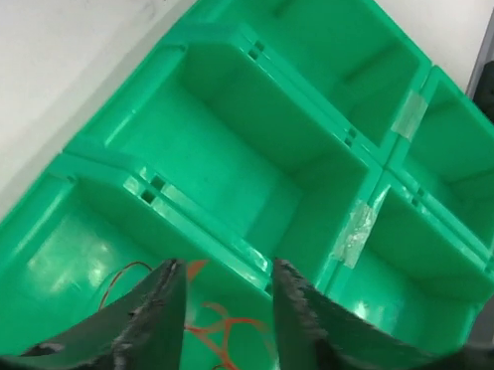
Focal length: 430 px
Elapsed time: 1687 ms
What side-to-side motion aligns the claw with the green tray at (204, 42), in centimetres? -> 1.9 centimetres left
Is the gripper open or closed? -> The gripper is open, with a gap between its two fingers.
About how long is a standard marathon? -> about 42 kilometres
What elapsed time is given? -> The elapsed time given is 1687 ms.
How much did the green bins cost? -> The photo can't tell us what the green bins cost.
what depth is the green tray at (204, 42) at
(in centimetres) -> approximately 28.4 centimetres
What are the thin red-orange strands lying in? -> a green bin
